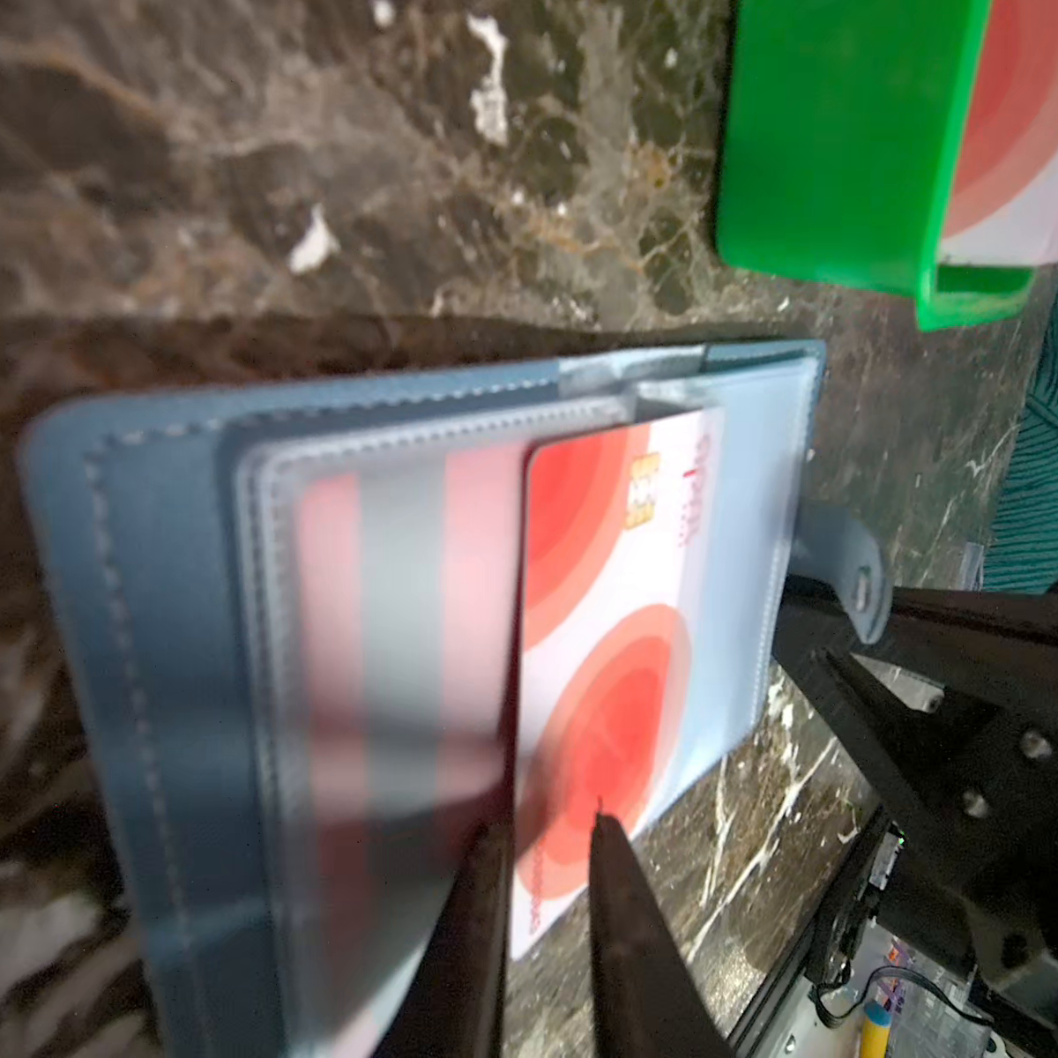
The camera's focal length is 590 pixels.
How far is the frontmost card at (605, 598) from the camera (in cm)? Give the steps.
True size ≈ 8.4 cm
Edge pixels: (566, 906), (628, 425)
Apparent size = √((628 − 566)² + (906 − 425)²) = 485 px
Distance from the camera = focal length × true size ÷ apparent size = 590 × 8.4 ÷ 485 = 10.2 cm
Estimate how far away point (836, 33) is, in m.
0.087
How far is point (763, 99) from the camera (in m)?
0.099
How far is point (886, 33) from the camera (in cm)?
8.2
